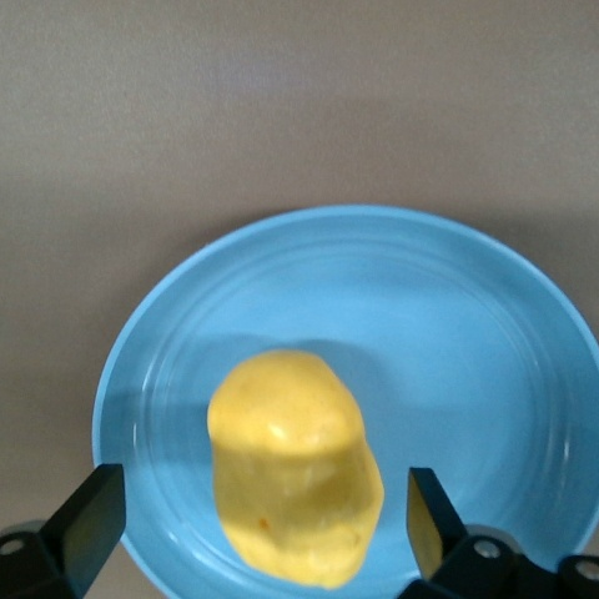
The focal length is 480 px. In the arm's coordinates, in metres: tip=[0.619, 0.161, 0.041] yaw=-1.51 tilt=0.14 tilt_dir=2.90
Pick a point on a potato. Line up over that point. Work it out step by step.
Potato: pixel (292, 481)
Where the gripper would land: (270, 477)
Offset right in the image ≈ 0.007 m
Offset up in the image ≈ 0.005 m
Image right, in the arm's axes = (cos(yaw), sin(yaw)) = (cos(-1.51), sin(-1.51)) = (0.061, -0.998)
Image up, in the arm's axes = (-sin(yaw), cos(yaw)) = (0.998, 0.061)
Move = offset right · image right + offset up · image up = 0.007 · (0.061, -0.998) + 0.005 · (0.998, 0.061) = (0.005, -0.007) m
Target = tip + move = (0.619, 0.161) + (0.005, -0.007) = (0.624, 0.154) m
Distance to move = √(0.005² + (-0.007)²) = 0.009 m
Lined up already (within 0.02 m)? 0.009 < 0.02, so yes
